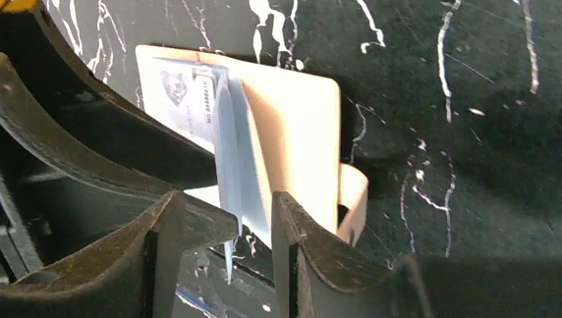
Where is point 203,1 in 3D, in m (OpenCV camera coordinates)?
(-0.042, -0.085, 0.225)

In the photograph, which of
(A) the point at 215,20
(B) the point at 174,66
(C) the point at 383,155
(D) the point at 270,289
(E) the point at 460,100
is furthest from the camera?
(D) the point at 270,289

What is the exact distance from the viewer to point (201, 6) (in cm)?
22.7

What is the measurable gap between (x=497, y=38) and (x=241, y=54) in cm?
12.2

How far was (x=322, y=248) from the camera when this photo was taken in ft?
0.303

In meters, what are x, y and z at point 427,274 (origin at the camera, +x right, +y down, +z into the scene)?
(0.012, 0.009, 0.035)

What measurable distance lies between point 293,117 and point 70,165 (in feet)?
0.350

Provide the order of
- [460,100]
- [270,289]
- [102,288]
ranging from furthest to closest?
[270,289]
[460,100]
[102,288]

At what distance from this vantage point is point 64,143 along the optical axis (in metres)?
0.134

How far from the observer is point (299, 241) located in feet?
0.318

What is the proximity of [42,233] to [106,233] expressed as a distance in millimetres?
23

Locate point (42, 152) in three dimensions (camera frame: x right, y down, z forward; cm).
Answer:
(-7.4, -0.2, 12.6)

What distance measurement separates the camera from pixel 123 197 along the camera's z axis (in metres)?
0.153

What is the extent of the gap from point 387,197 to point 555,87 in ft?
0.263

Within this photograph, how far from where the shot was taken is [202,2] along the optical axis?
22.6cm

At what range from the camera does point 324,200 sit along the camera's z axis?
0.699ft

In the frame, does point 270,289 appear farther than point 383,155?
Yes

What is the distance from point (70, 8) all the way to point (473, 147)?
305 mm

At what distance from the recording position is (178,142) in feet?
0.674

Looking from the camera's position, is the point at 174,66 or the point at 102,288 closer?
the point at 102,288

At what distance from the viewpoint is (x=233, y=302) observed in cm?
32.8

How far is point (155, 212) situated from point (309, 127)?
10.3cm

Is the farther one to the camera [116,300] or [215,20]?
[215,20]
